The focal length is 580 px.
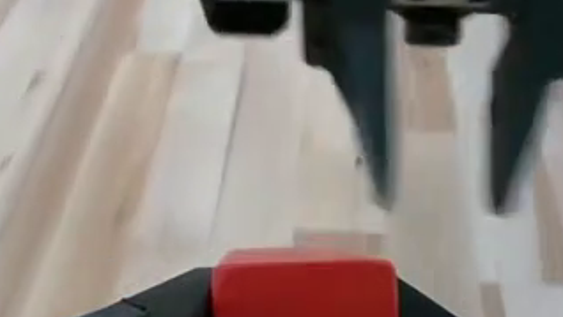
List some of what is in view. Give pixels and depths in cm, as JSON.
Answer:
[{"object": "red block", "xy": [305, 309], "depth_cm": 8.1}]

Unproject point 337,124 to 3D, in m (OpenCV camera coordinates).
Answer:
(0.033, -0.020, 0.354)

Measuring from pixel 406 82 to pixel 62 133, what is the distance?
221 mm

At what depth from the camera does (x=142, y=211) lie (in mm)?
315

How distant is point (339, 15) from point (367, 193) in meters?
0.143

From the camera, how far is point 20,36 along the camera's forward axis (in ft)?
1.415

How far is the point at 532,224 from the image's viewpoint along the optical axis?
30.1 centimetres

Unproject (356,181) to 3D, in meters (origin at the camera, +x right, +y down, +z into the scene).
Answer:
(0.041, 0.013, 0.323)

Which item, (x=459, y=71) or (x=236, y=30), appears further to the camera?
(x=459, y=71)

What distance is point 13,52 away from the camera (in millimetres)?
418

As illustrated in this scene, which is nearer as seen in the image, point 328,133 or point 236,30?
point 236,30

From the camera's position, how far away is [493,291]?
276mm

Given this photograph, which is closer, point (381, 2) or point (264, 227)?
point (381, 2)

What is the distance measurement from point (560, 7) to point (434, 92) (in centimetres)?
18.1

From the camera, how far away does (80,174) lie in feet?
1.101

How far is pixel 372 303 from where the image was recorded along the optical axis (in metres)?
0.081

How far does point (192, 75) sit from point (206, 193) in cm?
10.5

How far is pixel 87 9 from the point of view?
450 millimetres
